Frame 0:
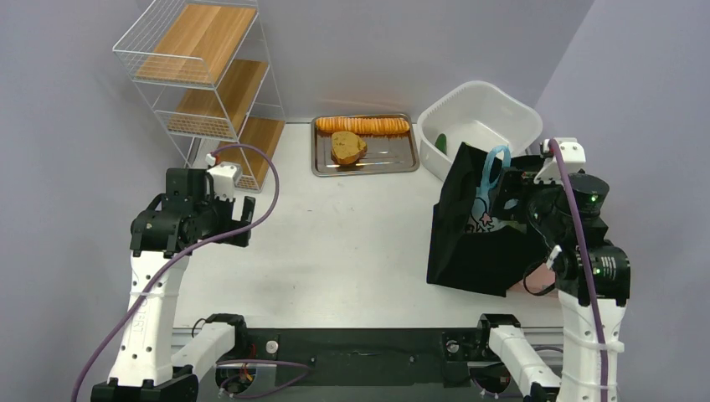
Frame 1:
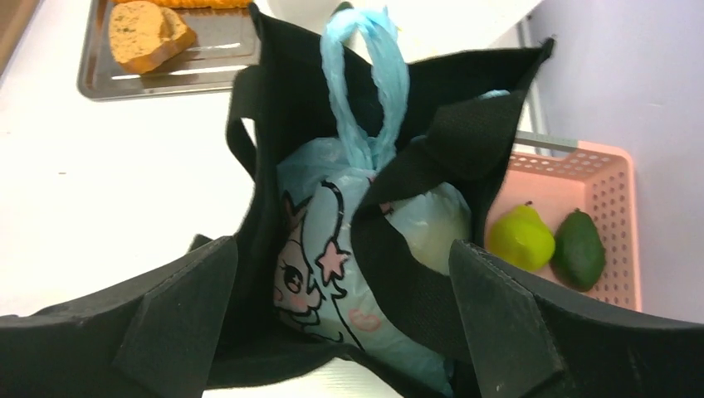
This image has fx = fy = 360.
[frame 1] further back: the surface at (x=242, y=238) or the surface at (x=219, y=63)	the surface at (x=219, y=63)
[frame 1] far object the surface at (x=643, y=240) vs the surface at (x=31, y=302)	the surface at (x=31, y=302)
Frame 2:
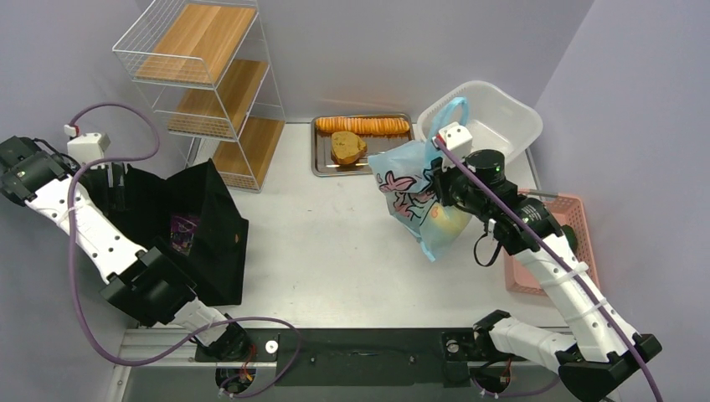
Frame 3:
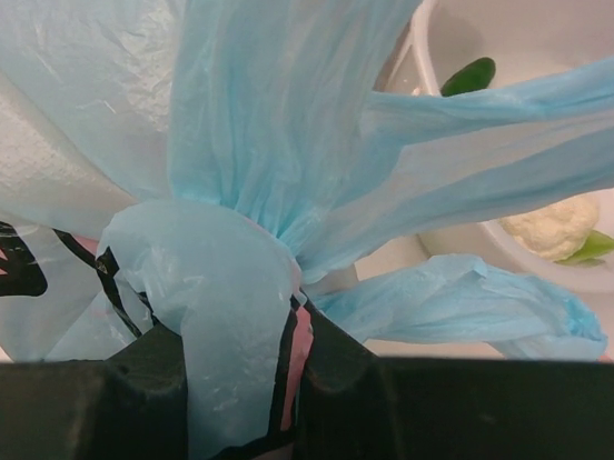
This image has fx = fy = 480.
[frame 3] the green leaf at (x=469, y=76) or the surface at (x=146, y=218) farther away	the green leaf at (x=469, y=76)
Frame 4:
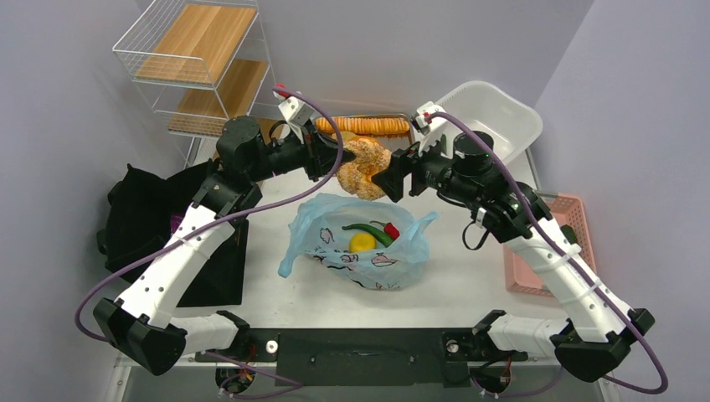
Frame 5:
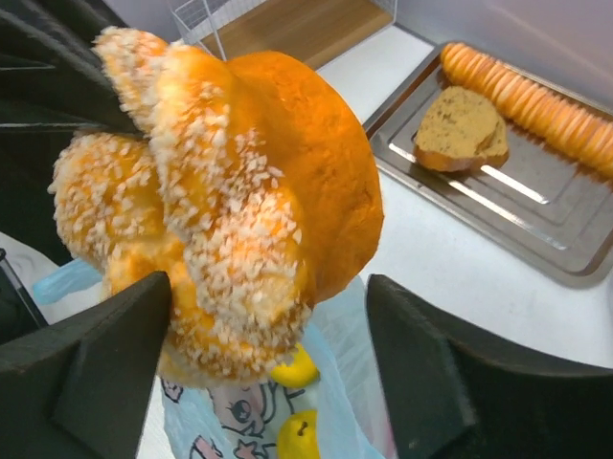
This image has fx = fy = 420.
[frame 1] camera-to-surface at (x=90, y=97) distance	57.2 cm
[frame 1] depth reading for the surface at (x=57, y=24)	62.1 cm
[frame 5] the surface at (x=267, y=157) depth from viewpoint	11.7 cm
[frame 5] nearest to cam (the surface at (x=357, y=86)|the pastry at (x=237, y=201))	the pastry at (x=237, y=201)
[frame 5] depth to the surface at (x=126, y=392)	10.1 cm
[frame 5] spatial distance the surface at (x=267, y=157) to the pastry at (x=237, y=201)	1.5 cm
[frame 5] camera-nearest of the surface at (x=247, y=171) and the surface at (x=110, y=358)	the surface at (x=110, y=358)
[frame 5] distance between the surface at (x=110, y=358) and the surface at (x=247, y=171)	5.8 cm
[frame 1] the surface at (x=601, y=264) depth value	42.3 cm
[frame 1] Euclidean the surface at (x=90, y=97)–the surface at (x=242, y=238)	54.3 cm
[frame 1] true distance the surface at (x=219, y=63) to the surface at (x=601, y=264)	61.5 cm
